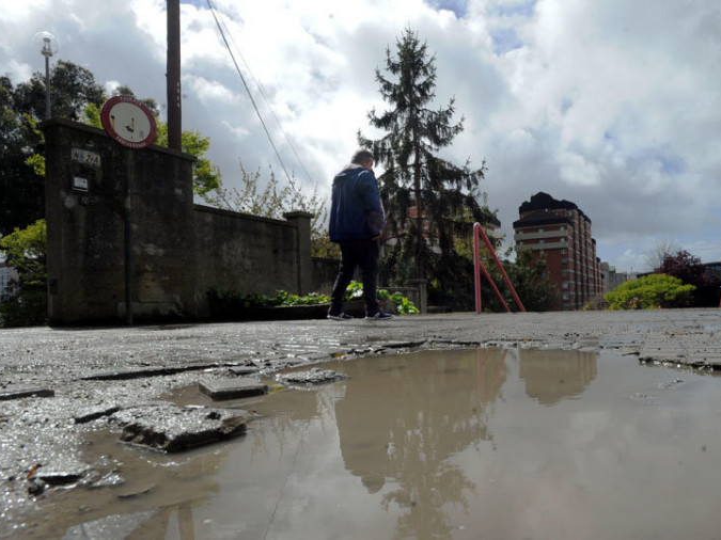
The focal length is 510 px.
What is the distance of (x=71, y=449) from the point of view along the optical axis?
4.22ft

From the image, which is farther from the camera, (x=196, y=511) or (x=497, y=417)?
(x=497, y=417)

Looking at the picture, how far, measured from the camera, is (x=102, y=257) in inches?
287

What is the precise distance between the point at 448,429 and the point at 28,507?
0.89 m

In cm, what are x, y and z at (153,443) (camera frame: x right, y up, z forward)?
(-50, -42, 129)

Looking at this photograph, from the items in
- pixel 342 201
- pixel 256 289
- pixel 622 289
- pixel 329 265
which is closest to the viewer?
pixel 342 201

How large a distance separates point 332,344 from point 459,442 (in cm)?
237

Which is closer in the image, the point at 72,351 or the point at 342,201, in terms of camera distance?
the point at 72,351

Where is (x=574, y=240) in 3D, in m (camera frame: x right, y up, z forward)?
(22.69, 3.11, 53.20)

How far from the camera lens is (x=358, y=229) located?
20.2 feet

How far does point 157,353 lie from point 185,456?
209 cm

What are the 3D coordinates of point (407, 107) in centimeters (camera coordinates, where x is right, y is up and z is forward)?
(202, 688, 2161)

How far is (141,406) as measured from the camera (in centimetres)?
168

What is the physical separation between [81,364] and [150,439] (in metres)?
1.69

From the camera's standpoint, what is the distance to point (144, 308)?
777cm

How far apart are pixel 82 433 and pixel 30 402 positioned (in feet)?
1.68

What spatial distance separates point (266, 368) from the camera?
2.54 m

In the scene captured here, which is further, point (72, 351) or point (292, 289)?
point (292, 289)

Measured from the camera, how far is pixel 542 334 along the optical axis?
3.80 metres

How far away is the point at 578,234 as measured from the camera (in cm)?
5519

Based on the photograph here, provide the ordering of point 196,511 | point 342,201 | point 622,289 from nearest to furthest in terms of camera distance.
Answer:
point 196,511 → point 342,201 → point 622,289

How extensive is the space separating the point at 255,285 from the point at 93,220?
3476mm

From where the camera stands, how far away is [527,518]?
0.79 m
